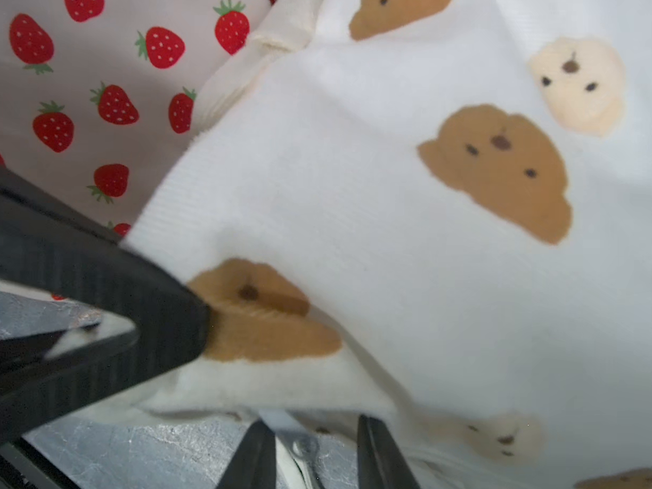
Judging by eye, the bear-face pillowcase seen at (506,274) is 92 millimetres from the camera.
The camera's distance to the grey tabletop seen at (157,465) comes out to 241 millimetres.
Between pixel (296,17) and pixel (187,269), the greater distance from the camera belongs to pixel (296,17).
